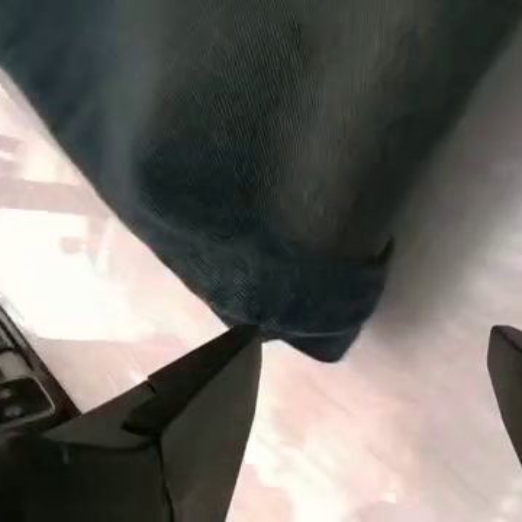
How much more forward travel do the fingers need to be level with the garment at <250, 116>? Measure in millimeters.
Around 41mm to go.
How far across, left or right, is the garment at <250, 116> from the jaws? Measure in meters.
About 0.033m to the left, I think.
